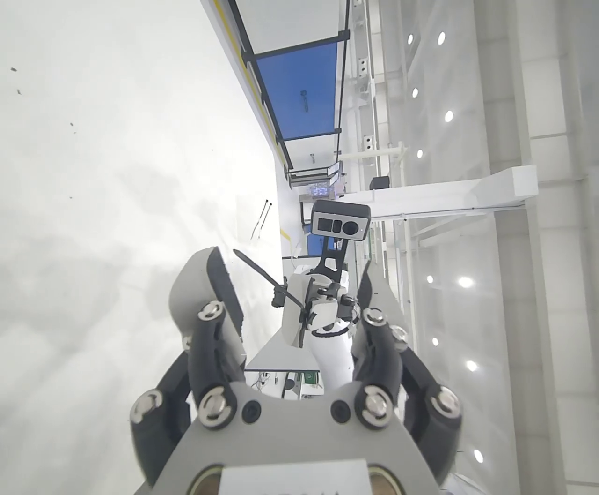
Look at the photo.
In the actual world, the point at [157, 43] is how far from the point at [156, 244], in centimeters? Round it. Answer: 22 cm
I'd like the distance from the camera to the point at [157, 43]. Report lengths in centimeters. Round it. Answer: 22 cm
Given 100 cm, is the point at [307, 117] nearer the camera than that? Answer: No
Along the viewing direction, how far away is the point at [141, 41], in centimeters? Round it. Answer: 20 cm
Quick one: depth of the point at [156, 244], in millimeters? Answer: 208 mm
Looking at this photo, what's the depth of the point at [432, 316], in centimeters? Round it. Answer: 398 cm
